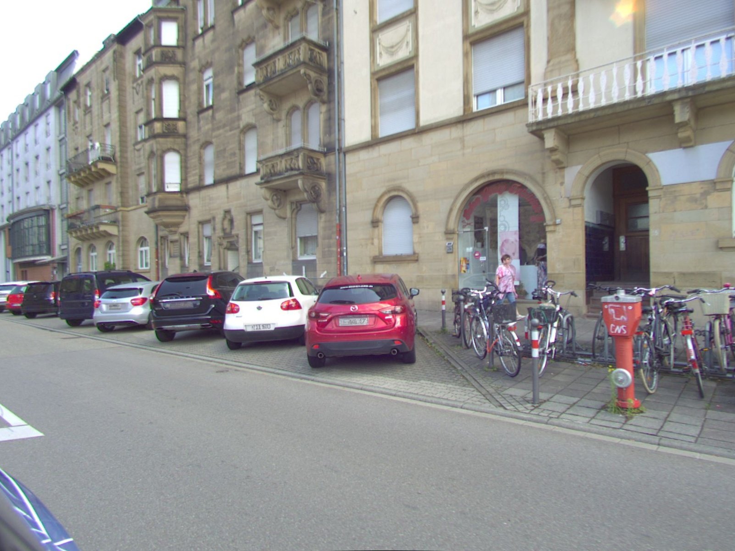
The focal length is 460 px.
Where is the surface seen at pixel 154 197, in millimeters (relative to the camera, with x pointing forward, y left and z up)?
(23731, 10739, 3826)

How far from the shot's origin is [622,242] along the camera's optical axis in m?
12.3

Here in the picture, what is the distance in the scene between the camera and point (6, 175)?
168 feet

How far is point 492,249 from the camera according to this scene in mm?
14857

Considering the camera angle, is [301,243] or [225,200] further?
[225,200]

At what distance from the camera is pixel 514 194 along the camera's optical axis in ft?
39.4

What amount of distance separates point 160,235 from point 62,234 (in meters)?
19.1

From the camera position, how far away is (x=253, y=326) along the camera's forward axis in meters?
9.12

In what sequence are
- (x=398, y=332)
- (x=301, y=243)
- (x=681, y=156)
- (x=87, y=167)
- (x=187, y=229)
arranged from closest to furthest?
1. (x=398, y=332)
2. (x=681, y=156)
3. (x=301, y=243)
4. (x=187, y=229)
5. (x=87, y=167)

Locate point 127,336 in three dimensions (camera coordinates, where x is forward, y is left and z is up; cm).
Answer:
(1355, 688, -170)

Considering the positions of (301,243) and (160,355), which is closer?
(160,355)

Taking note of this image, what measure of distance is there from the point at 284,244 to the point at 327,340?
11.8 metres

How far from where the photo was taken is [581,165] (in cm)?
1050

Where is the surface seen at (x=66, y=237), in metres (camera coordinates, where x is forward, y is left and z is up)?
(38.33, 24.29, 2.97)

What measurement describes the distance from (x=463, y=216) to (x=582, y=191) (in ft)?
11.5

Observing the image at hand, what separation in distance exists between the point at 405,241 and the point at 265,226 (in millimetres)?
7194

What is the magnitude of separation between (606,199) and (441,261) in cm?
472

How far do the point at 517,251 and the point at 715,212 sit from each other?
14.4 ft

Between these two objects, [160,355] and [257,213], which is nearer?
[160,355]

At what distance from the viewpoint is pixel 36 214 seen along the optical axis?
4012cm

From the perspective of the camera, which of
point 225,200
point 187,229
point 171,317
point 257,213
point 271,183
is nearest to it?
point 171,317

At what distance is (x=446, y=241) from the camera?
512 inches

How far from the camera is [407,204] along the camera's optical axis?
561 inches
